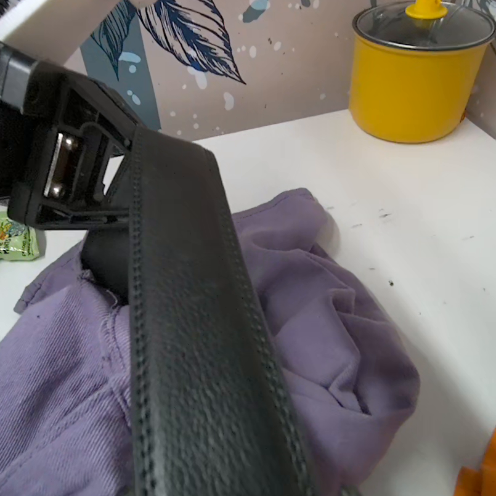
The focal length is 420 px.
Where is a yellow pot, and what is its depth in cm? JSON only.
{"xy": [423, 40], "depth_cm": 49.1}
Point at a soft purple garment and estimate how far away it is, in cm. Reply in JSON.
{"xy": [25, 448], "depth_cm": 17.5}
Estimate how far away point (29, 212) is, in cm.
18.8
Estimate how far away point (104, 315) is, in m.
0.204
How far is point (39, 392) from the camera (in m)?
0.185
